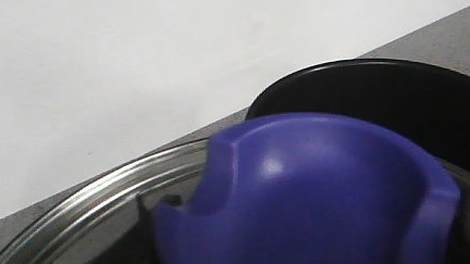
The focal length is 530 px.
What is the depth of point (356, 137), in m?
0.119
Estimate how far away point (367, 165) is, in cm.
11.5
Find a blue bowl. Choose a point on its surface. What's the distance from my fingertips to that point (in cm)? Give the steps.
Where the fingertips would meet: at (308, 236), depth ~ 11.6 cm
Blue bowl: at (306, 243), depth ~ 10.5 cm
Forward = object depth - fingertip depth = 10.5 - 11.6 = -1.1 cm
Right of the fingertips ~ 0.0 cm
Down from the fingertips ~ -0.2 cm
Straight-line distance = sqrt(forward**2 + right**2 + down**2) = sqrt((-1.1)**2 + 0.0**2 + (-0.2)**2) = 1.1 cm
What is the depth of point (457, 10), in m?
0.811
